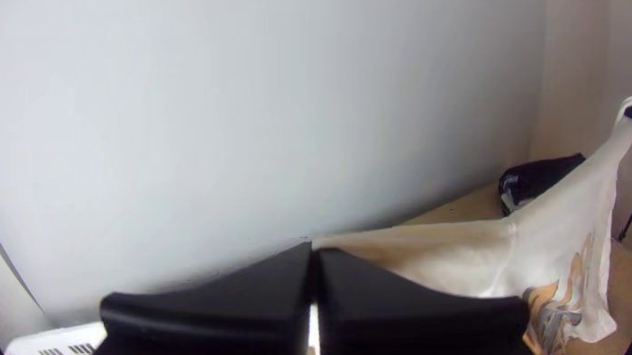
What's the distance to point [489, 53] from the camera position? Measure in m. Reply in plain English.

0.744 m or so.

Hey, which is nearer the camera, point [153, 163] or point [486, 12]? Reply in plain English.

Point [153, 163] is closest.

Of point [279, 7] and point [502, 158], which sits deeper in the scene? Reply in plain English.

I'd go with point [502, 158].

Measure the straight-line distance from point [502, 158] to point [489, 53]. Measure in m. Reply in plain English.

Straight line: 0.404 m.

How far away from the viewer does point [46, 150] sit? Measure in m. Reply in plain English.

Estimated at 0.464 m.

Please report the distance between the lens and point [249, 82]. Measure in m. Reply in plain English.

I'd say 0.570 m.

